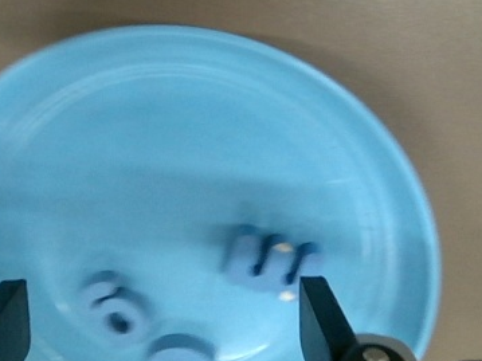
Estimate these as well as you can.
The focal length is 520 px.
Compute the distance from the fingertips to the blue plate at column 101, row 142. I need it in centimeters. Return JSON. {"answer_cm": 7}
